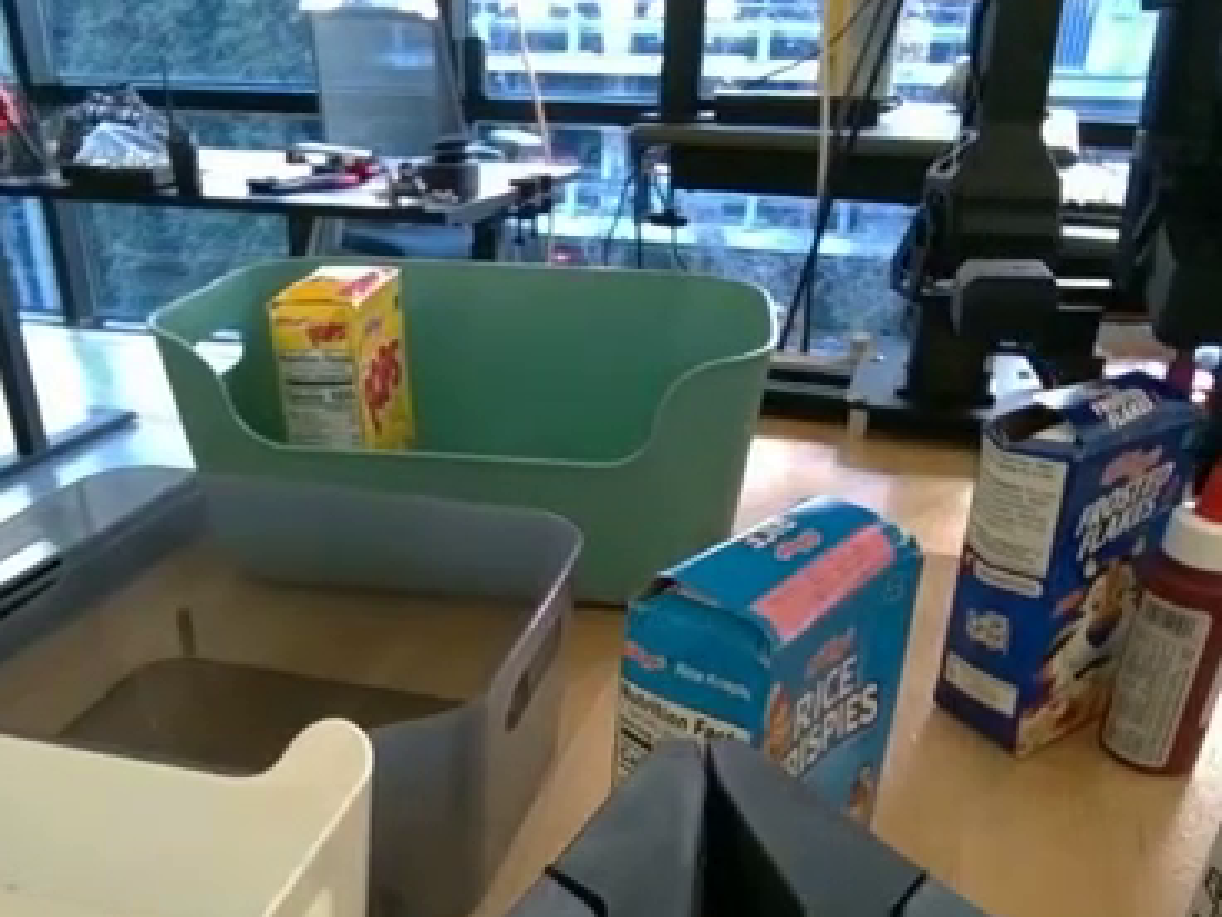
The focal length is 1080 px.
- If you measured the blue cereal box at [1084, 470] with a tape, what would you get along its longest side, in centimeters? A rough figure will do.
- about 13 centimeters
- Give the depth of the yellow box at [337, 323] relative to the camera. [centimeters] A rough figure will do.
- about 48 centimeters
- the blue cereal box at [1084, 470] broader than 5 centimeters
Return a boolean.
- true
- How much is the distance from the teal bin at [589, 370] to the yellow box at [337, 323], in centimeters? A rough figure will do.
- about 16 centimeters
